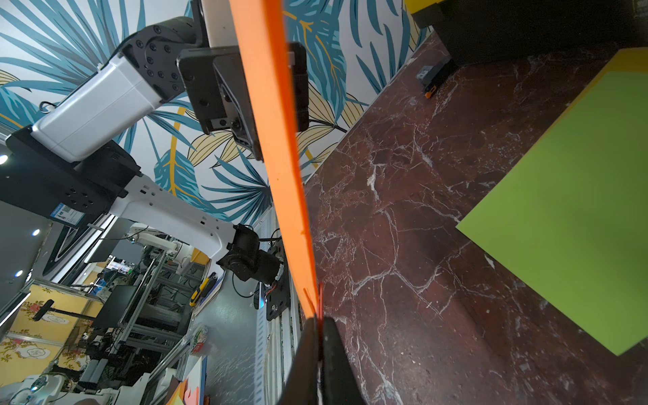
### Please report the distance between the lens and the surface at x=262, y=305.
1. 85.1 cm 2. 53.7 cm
2.

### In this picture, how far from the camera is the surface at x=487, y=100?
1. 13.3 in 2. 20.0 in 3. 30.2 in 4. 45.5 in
1.

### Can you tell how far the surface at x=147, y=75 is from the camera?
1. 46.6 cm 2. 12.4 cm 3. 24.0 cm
3.

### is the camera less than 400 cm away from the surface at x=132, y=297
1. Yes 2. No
1.

